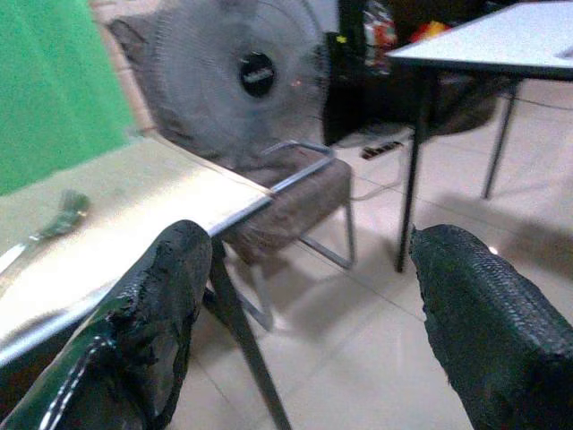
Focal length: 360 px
### Along the viewing direction, how far away is pixel (166, 357)?
1: 0.038 metres 2: 0.070 metres
2

### Along the viewing direction, how far away is pixel (175, 348)?
1: 0.160 metres 2: 0.073 metres 3: 0.351 metres
2

### Along the viewing direction, how far away is pixel (325, 87)?
1: 0.136 metres 2: 0.488 metres 3: 0.924 metres 4: 0.258 metres
3

### Along the viewing direction, how far away is pixel (144, 154)?
1: 0.337 metres 2: 0.906 metres 3: 1.484 metres 4: 0.553 metres
4

### Along the viewing direction, how far away is pixel (271, 218)?
1: 1.753 metres 2: 0.870 metres
2

### Along the viewing direction, how far away is pixel (329, 202)?
1: 0.641 metres 2: 0.423 metres 3: 1.469 metres 4: 0.970 metres
4

### I'm checking: pixel (106, 207) further than 0.7 metres from the camera?
1: No 2: Yes
1

